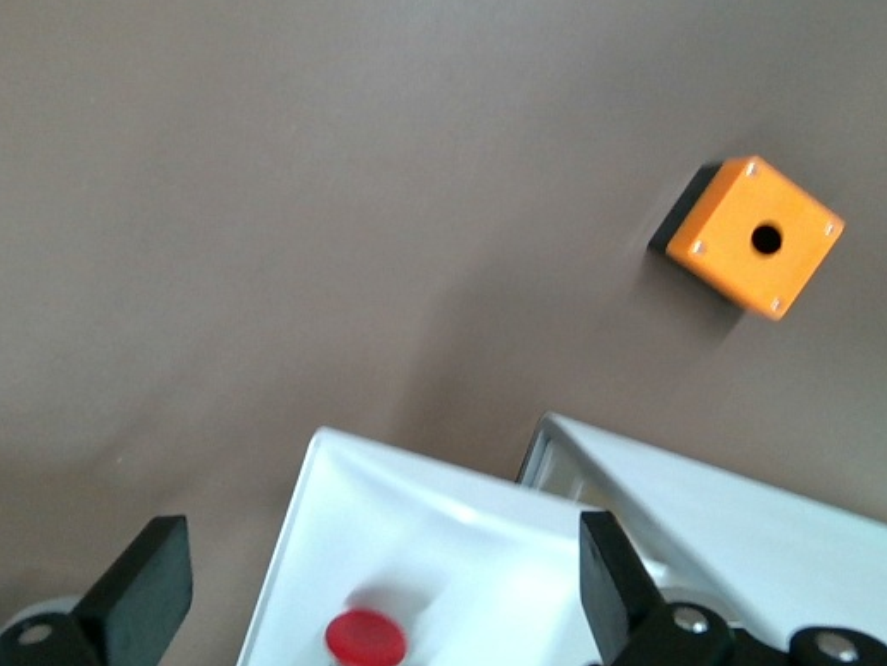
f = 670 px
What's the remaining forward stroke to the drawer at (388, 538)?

About 5.8 inches

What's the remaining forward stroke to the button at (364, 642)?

About 4.9 inches

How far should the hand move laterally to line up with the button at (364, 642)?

Left by 0.7 inches

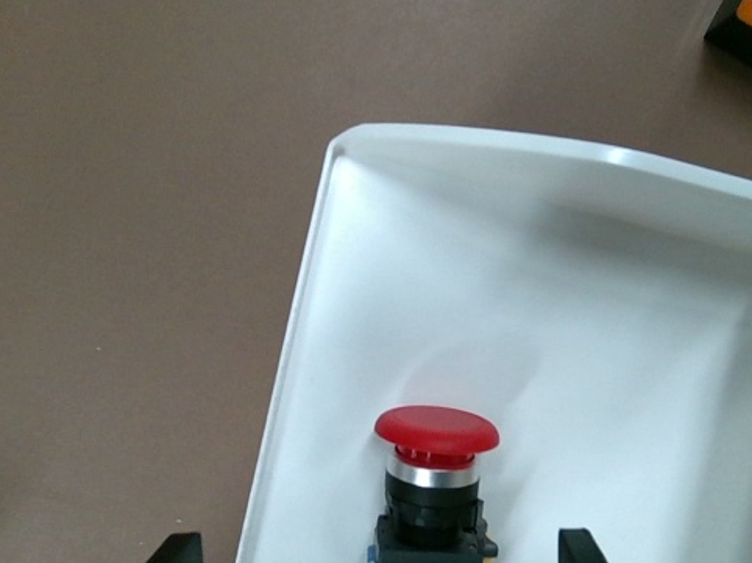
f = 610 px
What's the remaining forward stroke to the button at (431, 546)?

About 0.7 inches

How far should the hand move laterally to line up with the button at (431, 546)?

Right by 0.6 inches

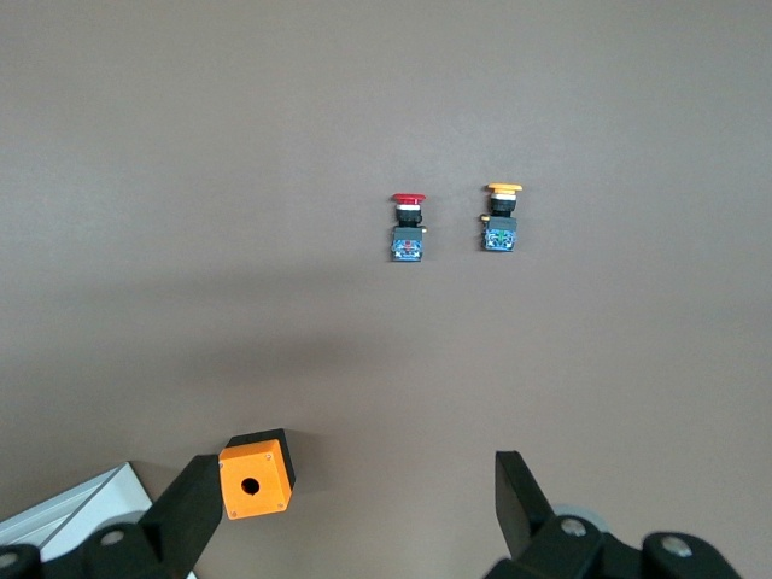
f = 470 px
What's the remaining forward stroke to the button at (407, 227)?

About 15.2 inches

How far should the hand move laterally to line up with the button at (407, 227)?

Right by 1.4 inches

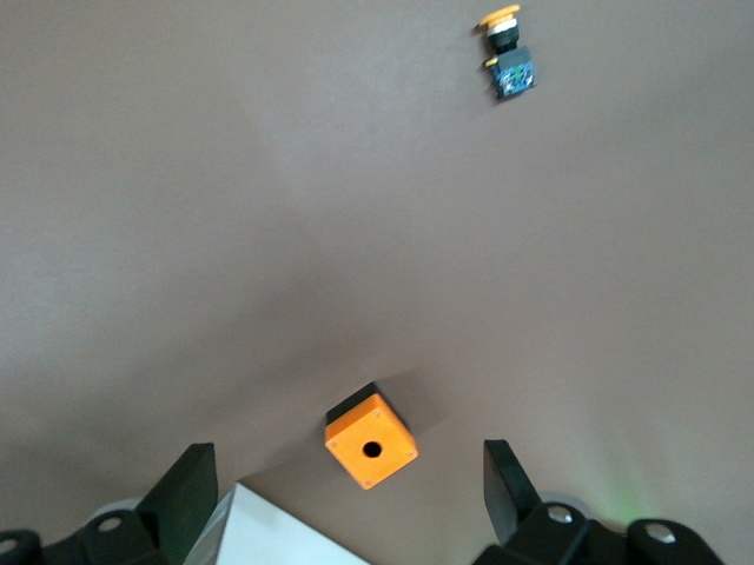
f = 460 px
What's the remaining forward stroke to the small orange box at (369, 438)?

About 12.2 inches

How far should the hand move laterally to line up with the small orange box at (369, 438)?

Right by 0.1 inches

